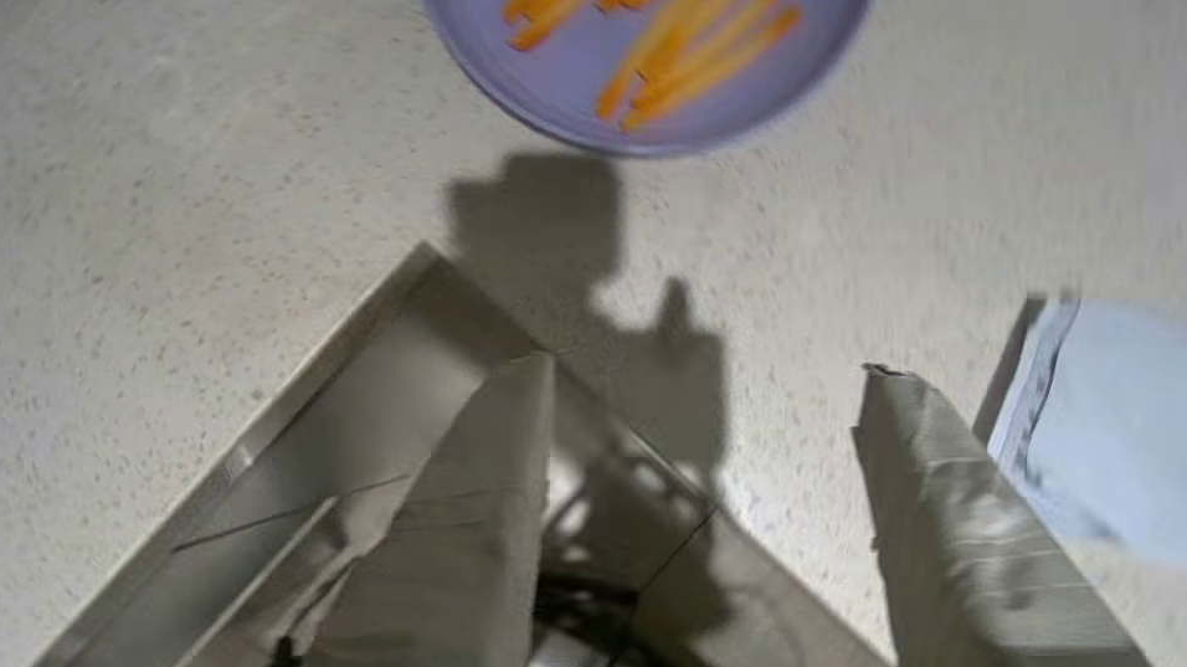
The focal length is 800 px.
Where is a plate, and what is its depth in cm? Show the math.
Pixel: (580, 85)
Opposite edges: (461, 68), (830, 68)
Span in pixels = 830 - 461 = 369 px
Actual span ≈ 15.5 cm
Distance from the camera = focal length · actual span / span in pixels = 800 · 15.5 / 369 = 33.6 cm
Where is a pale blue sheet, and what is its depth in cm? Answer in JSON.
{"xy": [1176, 441], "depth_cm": 36.9}
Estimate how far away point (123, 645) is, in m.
0.35
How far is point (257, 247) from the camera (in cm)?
33.5
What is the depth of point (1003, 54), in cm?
36.7
